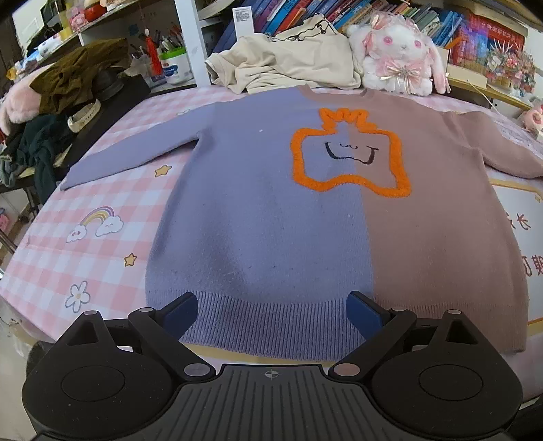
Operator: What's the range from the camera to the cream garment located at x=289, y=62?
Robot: roughly 44.1 cm
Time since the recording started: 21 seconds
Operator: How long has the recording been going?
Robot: 21 seconds
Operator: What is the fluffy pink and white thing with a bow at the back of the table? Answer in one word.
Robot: Plush
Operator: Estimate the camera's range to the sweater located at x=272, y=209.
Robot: roughly 23.6 cm
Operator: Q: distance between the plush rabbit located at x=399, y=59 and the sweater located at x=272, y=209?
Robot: roughly 40.6 cm
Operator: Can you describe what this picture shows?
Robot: A two-tone purple and brown sweater with an orange outline design is spread out on a table with a pink checked cover, with books, clothes and a plush toy around it.
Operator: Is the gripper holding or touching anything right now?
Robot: The black gripper fingers are open at the bottom of the view and don't appear to be holding anything.
